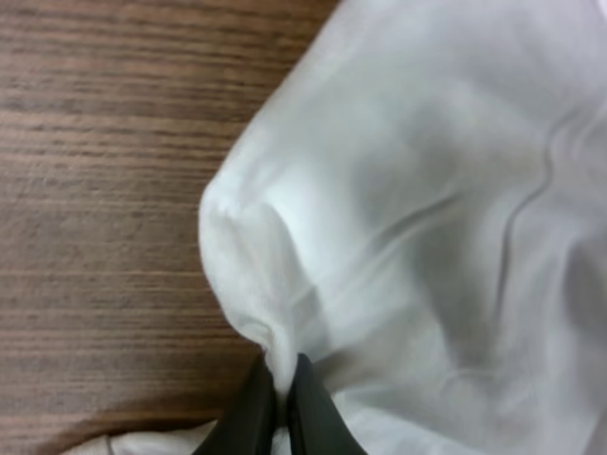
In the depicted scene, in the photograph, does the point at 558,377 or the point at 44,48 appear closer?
the point at 44,48

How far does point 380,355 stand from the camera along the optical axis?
0.10 meters

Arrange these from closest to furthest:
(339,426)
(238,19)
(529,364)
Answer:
1. (339,426)
2. (238,19)
3. (529,364)

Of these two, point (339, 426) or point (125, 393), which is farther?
point (125, 393)

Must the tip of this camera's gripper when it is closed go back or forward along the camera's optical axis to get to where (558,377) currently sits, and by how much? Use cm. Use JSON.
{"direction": "forward", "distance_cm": 1.9}

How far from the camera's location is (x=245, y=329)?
95mm

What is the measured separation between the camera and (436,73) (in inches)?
3.53

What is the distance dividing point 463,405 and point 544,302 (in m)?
0.03

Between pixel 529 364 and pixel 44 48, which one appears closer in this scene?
pixel 44 48

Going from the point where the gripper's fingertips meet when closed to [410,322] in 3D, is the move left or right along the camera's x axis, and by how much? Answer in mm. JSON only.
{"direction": "right", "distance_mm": 31}

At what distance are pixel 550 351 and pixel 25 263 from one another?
5.20 inches

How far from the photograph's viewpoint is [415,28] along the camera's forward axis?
8.7cm

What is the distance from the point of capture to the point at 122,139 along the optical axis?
0.281 ft

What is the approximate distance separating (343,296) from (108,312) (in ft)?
0.18

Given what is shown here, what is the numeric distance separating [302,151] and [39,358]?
0.08 meters

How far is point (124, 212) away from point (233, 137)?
29 mm

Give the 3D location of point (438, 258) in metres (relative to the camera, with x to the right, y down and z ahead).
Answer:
(0.032, 0.007, 0.100)

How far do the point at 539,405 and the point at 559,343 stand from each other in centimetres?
1.9

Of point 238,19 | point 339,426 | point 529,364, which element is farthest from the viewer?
point 529,364

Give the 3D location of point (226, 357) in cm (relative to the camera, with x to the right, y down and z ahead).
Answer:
(-1.8, 3.1, 9.8)

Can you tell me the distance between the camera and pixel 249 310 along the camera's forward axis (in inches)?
3.65

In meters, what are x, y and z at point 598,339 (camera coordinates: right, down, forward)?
(0.080, 0.030, 0.114)

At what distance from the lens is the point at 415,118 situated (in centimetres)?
9.1

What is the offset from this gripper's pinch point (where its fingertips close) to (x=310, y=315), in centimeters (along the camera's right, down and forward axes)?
(0.7, -1.4, 0.1)

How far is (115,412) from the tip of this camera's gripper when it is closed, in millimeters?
41

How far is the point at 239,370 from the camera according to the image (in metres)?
0.10

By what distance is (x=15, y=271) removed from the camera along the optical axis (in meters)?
0.09
